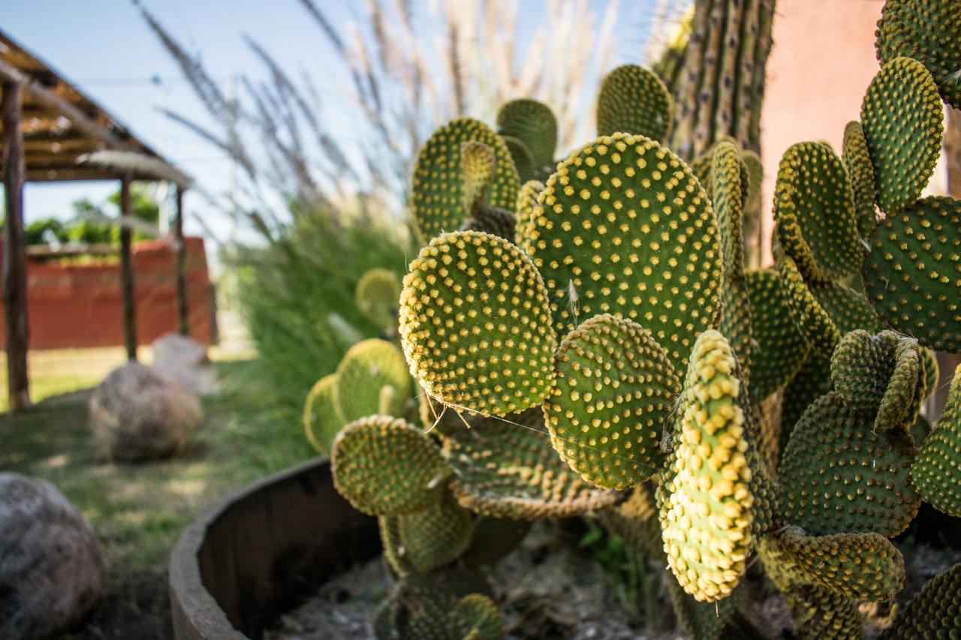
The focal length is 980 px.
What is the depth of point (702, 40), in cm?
221.8
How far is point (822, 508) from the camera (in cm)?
164.5
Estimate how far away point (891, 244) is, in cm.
175.4
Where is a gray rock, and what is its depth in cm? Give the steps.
Position in the image: (143, 414)
Opposite edges: (90, 411), (202, 417)
Apparent size = √((202 − 90)² + (417 − 411)²) = 112 px
Real size ≈ 47.0 cm
Depth = focal length × real size / apparent size = 980 × 47.0 / 112 = 411.2 cm
